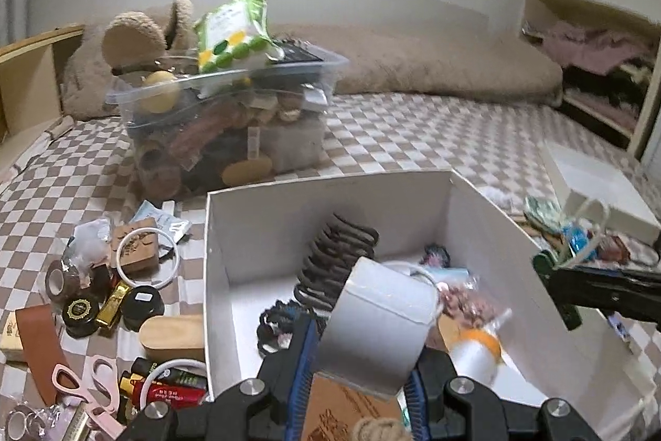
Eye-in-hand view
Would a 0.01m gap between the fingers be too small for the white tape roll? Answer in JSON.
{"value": true}

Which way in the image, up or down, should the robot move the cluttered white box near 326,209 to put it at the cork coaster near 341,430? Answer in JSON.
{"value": "down"}

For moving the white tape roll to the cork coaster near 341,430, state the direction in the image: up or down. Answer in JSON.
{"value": "down"}

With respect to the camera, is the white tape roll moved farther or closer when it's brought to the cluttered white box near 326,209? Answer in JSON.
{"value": "farther"}

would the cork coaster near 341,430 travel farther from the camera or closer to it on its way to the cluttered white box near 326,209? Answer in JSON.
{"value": "farther"}

